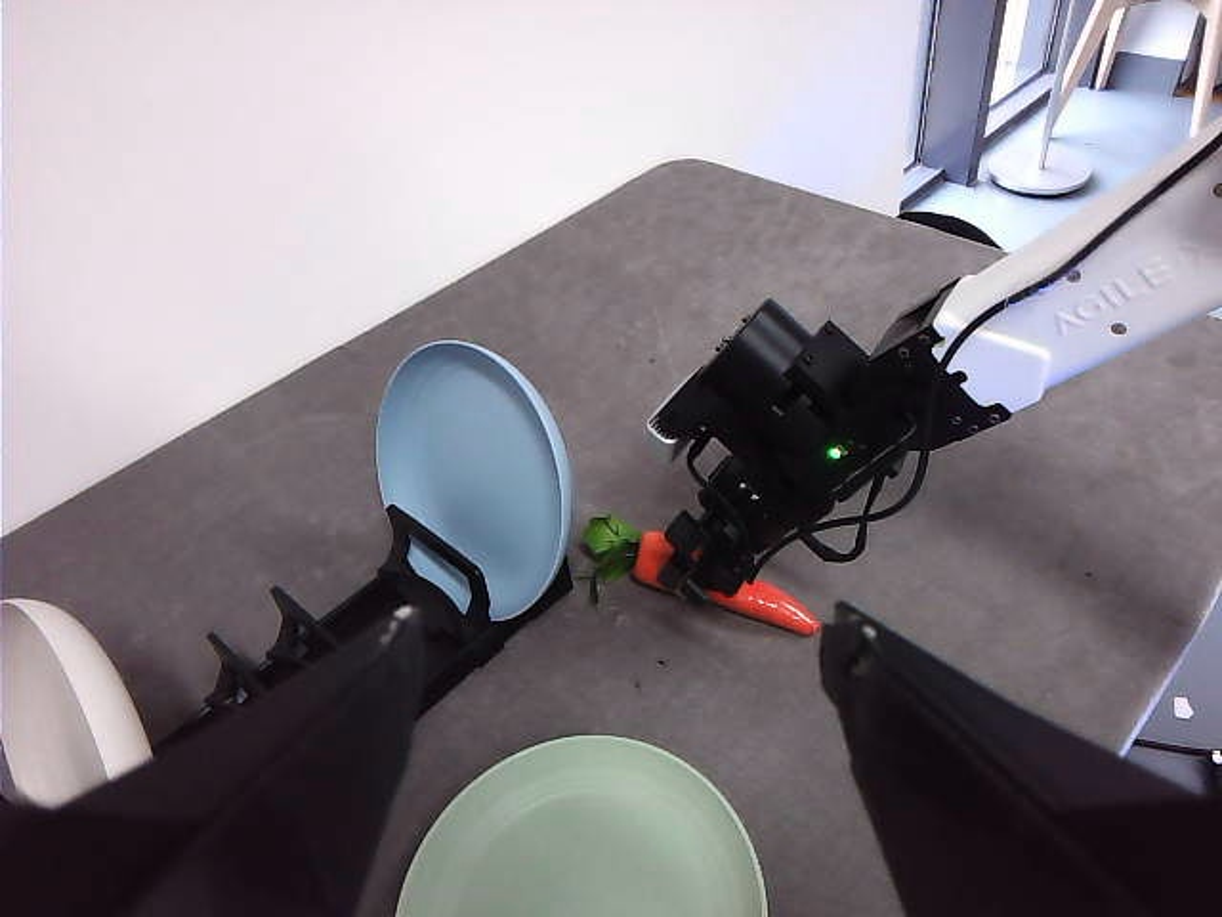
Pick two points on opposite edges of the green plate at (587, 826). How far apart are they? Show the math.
Real span ≈ 17.8 cm
Opposite edges: (434, 826), (741, 826)
Apparent span = 741 - 434 = 307 px
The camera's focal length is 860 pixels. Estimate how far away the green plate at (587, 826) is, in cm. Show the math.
Distance = focal length · real span / apparent span = 860 · 17.8 / 307 = 49.9 cm
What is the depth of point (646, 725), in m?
0.568
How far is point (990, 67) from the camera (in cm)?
228.7
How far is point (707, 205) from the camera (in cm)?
105.1
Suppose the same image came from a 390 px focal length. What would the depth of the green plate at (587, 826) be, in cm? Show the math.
Distance = focal length · real span / apparent span = 390 · 17.8 / 307 = 22.6 cm
